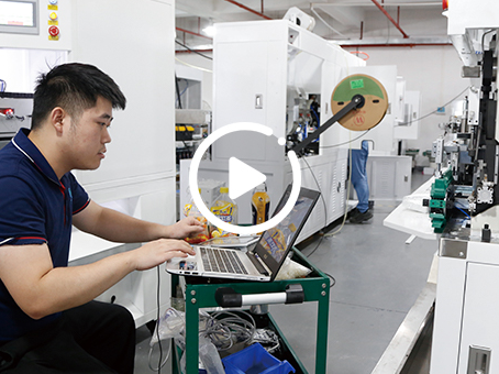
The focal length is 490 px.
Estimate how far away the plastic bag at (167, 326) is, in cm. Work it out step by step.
Edges: (150, 345), (184, 313)
Actual size: about 17.4 cm
Size in the image = sqrt((184 - 150)^2 + (345 - 313)^2) = 47 px
Depth = focal length * actual size / size in the image = 490 * 17.4 / 47 = 181.4 cm
